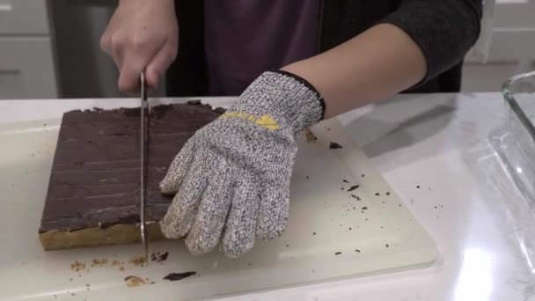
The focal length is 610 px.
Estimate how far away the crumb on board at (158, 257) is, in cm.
66.1
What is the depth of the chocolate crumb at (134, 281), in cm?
63.0
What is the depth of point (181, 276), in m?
0.64
